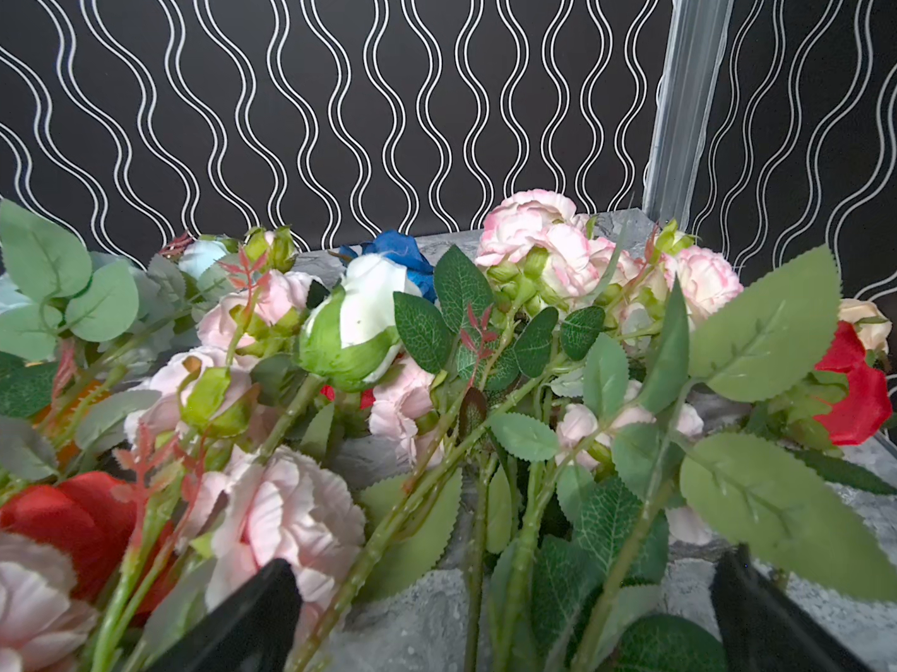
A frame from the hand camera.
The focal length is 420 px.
Input: How much left-right adjustment before the fingers are lined up with the pink bloom at (6, 627)?
Output: 140 mm left.
Input: What's the approach distance from the fingertips to the pink bloom at (6, 627)?
Output: 8 mm.
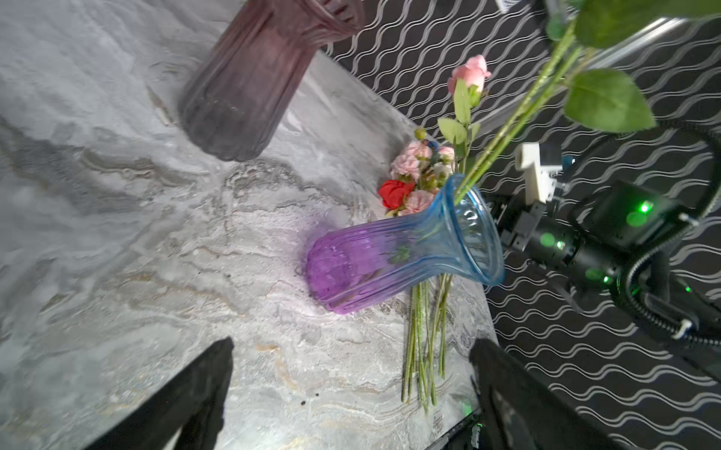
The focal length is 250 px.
Input: How much left-right adjustment before the fingers are lined up with the red rose at (394, 189)?
Output: 79 mm right.
Input: What's the approach distance from the fingertips to the blue-to-purple vase at (371, 260)?
Output: 157 mm.
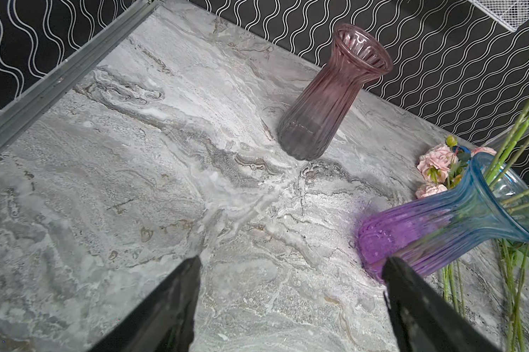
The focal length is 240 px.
Input: How much left-right adjustment before the fingers are lined up with the dark vase at (359, 62)?
Output: 81 mm right.
Input: What's the approach distance from the fingertips to the dark vase at (359, 62)?
Output: 243 mm.
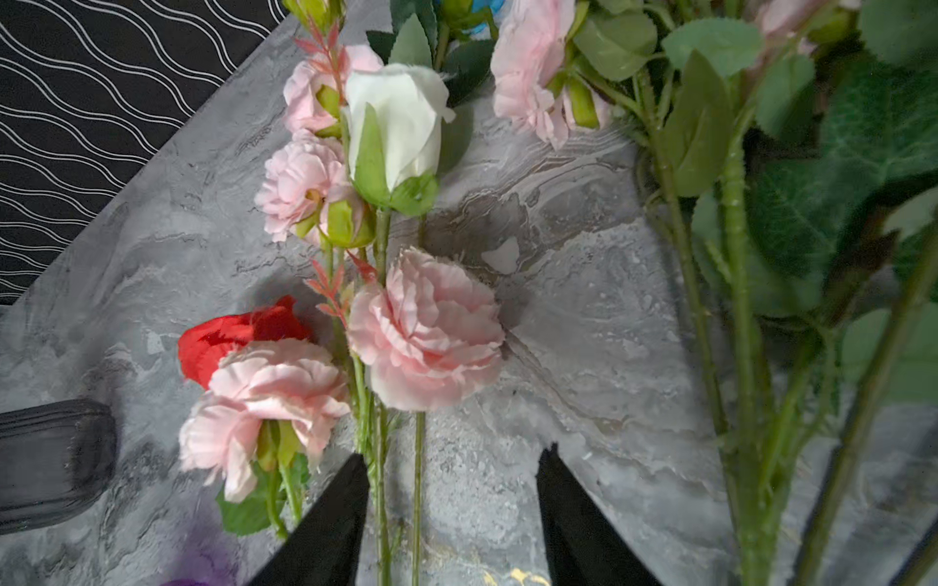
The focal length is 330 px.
Input: How much left-right adjustment before the fingers are lined up with the green stem at (838, 469)?
Output: 134 mm right.
Input: What's the approach distance from the fingertips to the green stem at (838, 469)?
Output: 15 mm.
